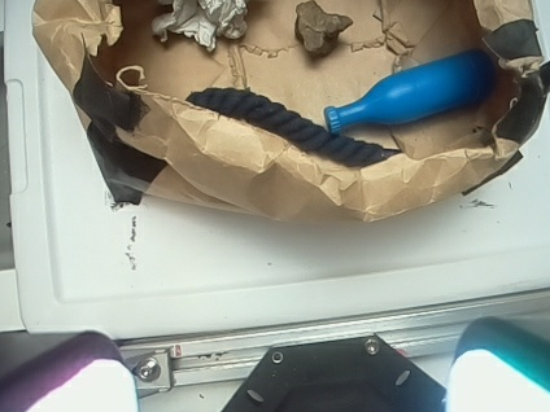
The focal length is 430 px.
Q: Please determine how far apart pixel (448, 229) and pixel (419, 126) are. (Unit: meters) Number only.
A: 0.073
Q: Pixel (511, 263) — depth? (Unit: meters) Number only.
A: 0.283
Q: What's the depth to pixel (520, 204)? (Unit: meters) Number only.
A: 0.287
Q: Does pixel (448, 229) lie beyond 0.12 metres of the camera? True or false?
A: True.
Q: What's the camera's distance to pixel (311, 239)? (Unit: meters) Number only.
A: 0.288
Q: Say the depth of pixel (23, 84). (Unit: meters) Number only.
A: 0.304
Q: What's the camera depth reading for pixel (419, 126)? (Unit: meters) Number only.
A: 0.286
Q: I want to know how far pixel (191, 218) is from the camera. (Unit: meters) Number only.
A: 0.291
